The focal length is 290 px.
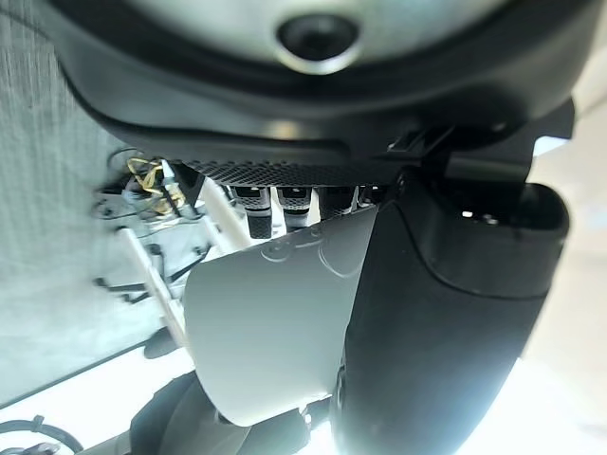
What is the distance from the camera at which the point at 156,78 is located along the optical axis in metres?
0.047

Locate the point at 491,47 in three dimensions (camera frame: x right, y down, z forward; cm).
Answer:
(2.7, -3.0, 4.5)

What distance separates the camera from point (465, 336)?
0.207 ft

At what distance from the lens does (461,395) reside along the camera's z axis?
0.069 metres

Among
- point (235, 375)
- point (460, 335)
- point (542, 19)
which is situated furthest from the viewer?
point (235, 375)

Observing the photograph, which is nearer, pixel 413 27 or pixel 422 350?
pixel 413 27

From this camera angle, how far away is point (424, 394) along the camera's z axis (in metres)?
0.070

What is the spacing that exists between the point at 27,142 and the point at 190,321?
0.943 meters

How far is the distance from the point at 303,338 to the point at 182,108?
8.7 centimetres

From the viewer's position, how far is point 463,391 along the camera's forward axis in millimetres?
68

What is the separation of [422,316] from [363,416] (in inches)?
1.45

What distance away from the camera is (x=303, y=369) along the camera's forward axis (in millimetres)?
112

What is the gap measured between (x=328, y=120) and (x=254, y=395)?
0.106m

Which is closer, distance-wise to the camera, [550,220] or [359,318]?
[550,220]

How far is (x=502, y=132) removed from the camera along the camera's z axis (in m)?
0.057

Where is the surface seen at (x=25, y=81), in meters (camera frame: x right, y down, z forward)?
(-0.649, -0.351, 0.620)

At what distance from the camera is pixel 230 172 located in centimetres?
7.6

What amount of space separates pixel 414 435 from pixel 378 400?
0.013 meters

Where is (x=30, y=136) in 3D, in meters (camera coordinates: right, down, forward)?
(-0.712, -0.258, 0.702)

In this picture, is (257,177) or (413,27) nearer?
(413,27)

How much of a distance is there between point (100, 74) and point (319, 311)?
0.301 feet

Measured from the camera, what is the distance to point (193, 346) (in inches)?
4.36

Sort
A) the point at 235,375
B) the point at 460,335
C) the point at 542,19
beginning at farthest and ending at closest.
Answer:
the point at 235,375 → the point at 460,335 → the point at 542,19
